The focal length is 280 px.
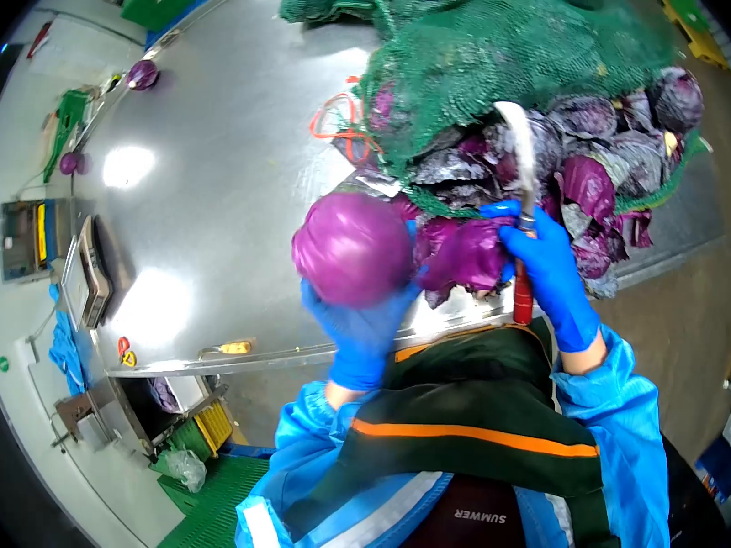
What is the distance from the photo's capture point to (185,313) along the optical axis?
2.206 ft

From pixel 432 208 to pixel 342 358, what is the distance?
8.98 inches

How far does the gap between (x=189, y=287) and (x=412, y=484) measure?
71.2cm

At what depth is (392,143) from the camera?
0.362 metres

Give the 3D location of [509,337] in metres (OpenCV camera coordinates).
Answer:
(0.220, 0.095, 0.383)

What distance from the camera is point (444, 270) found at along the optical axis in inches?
9.81

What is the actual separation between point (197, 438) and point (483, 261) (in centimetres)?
222.0

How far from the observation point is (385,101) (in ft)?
1.101

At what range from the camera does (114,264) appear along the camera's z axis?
2.558 ft

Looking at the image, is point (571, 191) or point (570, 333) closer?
point (570, 333)

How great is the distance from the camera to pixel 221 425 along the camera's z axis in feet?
5.874

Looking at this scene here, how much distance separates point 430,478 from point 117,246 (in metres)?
1.178

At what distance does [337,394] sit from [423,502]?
18.9cm

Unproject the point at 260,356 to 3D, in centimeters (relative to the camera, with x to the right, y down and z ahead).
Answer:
(-23.8, 18.3, 58.4)

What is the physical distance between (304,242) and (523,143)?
0.683 ft

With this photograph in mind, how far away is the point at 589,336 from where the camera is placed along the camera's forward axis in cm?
20.2

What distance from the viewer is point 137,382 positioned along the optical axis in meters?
1.240

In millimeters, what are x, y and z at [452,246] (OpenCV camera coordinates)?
(78, -25, 245)

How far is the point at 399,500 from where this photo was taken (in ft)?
0.454
